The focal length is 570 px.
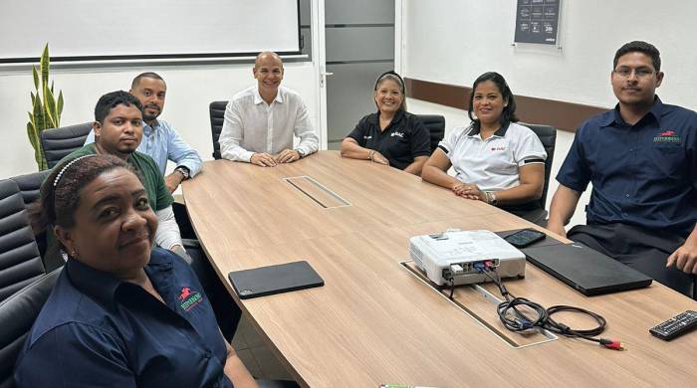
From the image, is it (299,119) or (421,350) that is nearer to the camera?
(421,350)

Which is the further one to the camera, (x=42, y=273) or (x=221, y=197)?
(x=221, y=197)

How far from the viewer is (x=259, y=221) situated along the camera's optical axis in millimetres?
2285

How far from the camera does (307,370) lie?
1.24m

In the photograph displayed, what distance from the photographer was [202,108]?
5008mm

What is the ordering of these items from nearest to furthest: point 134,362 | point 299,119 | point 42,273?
point 134,362 < point 42,273 < point 299,119

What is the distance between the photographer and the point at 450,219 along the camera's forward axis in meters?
2.28

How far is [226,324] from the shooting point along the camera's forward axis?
2246 millimetres

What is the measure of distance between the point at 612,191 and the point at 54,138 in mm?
2694

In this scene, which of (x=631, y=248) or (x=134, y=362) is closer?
(x=134, y=362)

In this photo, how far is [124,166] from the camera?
1224 mm

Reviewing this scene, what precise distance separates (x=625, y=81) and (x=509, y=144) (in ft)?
2.02

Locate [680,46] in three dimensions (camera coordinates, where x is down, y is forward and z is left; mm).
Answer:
(-794, 3039, -1783)

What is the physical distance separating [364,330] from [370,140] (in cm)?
230

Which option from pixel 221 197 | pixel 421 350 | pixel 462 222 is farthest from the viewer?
pixel 221 197

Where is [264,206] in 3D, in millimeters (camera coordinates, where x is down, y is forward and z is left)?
(55, 2496, 371)

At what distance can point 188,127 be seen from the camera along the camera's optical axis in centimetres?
500

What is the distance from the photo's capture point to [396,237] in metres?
2.06

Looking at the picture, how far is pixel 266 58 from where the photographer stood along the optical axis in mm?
3484

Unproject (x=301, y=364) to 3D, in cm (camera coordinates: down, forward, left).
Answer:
(38, 126, 11)

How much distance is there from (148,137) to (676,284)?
2.55 m

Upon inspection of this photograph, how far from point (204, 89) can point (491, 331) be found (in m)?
4.11

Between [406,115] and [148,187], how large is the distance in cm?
173
